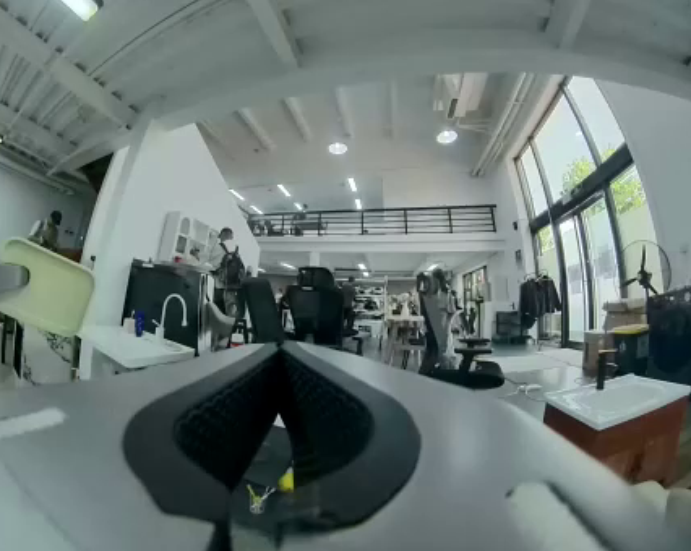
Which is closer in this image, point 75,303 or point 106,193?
point 75,303

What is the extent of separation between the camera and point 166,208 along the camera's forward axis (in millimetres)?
2636

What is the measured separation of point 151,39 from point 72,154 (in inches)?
95.87

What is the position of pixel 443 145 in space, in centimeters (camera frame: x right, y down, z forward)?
(308.5, -367.9, 662.3)

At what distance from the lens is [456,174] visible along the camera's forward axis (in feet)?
22.169

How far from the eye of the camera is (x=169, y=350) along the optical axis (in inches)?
45.98

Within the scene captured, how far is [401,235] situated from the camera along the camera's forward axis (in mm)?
6761

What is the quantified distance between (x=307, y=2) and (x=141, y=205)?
6.589ft

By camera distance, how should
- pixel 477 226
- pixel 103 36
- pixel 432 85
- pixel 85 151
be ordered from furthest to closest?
pixel 477 226, pixel 432 85, pixel 85 151, pixel 103 36

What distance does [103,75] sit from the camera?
3.199 feet

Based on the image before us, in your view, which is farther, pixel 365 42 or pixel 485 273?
pixel 485 273

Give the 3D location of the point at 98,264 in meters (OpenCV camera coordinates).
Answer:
(-1.882, 0.023, 1.302)

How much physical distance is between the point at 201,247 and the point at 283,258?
3.930m

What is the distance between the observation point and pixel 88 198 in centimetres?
275.5

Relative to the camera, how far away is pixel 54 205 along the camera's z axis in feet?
7.252

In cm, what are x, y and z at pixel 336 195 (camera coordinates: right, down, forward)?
(-21.8, -248.2, 739.0)

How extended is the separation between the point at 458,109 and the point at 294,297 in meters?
5.221

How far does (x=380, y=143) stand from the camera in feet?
22.609

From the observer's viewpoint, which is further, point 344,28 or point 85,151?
point 85,151

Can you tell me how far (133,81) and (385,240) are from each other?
639.7cm

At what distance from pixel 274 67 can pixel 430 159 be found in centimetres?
655.0

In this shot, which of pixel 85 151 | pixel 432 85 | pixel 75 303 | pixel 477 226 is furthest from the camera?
pixel 477 226

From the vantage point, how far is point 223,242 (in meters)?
2.960
